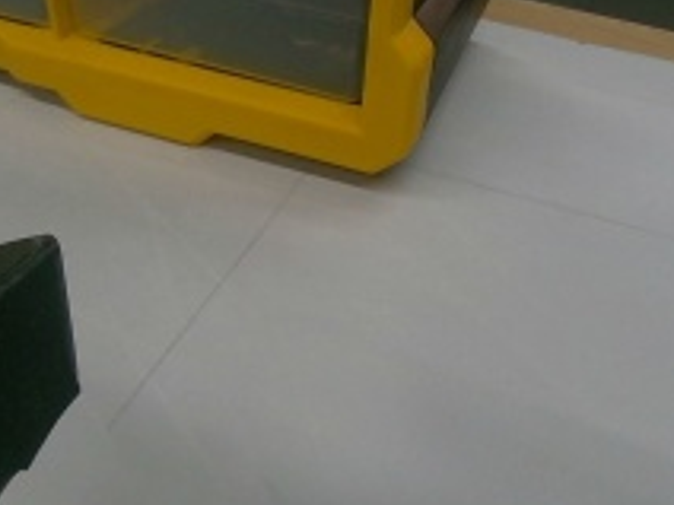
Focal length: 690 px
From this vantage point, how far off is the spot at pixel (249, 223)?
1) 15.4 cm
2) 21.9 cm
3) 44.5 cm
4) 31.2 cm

2

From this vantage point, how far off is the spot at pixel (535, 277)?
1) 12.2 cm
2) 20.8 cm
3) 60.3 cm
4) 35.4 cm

2

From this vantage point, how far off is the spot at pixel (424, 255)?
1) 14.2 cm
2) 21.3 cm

2

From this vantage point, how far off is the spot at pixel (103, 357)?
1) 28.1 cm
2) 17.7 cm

2

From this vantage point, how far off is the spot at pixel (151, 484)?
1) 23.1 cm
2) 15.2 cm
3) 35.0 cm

2

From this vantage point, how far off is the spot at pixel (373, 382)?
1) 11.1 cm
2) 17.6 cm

2

